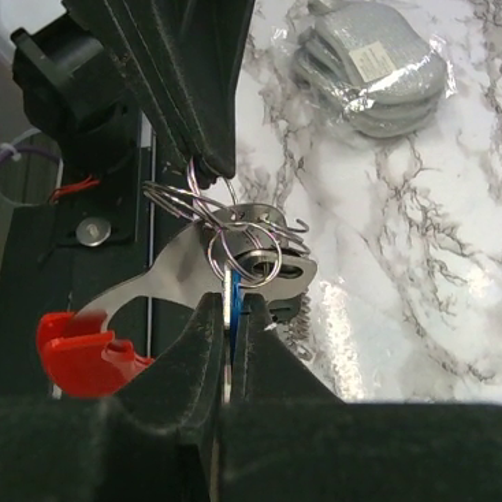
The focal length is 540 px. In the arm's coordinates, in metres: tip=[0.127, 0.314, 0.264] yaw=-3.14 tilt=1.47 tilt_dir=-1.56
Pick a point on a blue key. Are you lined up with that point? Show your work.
Blue key: at (234, 298)
Going straight down, the gripper lands at: (259, 479)
Gap right in the picture ≈ 0.001 m
Gap up in the picture ≈ -0.004 m
Picture right, in the arm's axes = (cos(yaw), sin(yaw)) = (cos(-3.14), sin(-3.14)) = (-1.000, -0.002)
Picture up, in the arm's axes = (-sin(yaw), cos(yaw)) = (0.002, -1.000)
Move = gap right · picture right + gap up · picture up = 0.001 · (-1.000, -0.002) + (-0.004) · (0.002, -1.000) = (-0.001, 0.004) m
New position = tip + move = (0.127, 0.314) + (-0.001, 0.004) = (0.126, 0.318) m
Length of the move = √((-0.001)² + 0.004²) = 0.004 m
Lined up (within 0.02 m)? 0.004 < 0.02, so yes
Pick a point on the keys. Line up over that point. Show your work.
Keys: at (275, 271)
Going straight down, the gripper lands at: (259, 479)
Gap right in the picture ≈ 0.012 m
Gap up in the picture ≈ 0.009 m
Picture right, in the arm's axes = (cos(yaw), sin(yaw)) = (cos(-3.14), sin(-3.14)) = (-1.000, -0.002)
Picture up, in the arm's axes = (-sin(yaw), cos(yaw)) = (0.002, -1.000)
Move = gap right · picture right + gap up · picture up = 0.012 · (-1.000, -0.002) + 0.009 · (0.002, -1.000) = (-0.012, -0.009) m
New position = tip + move = (0.127, 0.314) + (-0.012, -0.009) = (0.115, 0.305) m
Length of the move = √((-0.012)² + (-0.009)²) = 0.015 m
Already lined up (within 0.02 m)? 0.015 < 0.02, so yes
